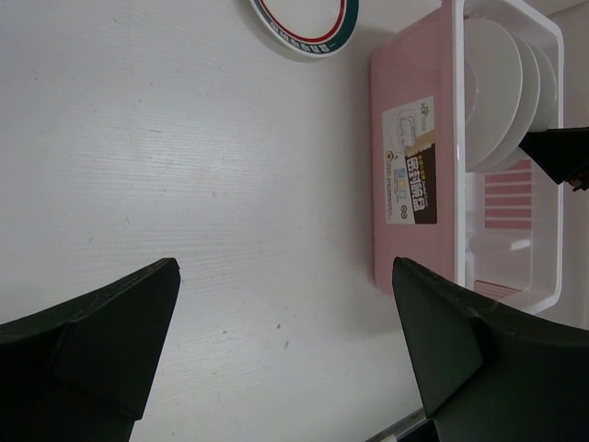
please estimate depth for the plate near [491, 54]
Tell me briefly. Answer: Around 38.7 cm.
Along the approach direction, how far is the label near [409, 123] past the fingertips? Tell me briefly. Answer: 29.4 cm along the approach axis.
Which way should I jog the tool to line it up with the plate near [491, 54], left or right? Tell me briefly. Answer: Hmm, right.
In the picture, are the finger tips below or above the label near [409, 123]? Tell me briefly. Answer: In the picture, the finger tips are below the label near [409, 123].
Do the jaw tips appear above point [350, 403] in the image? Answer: Yes.
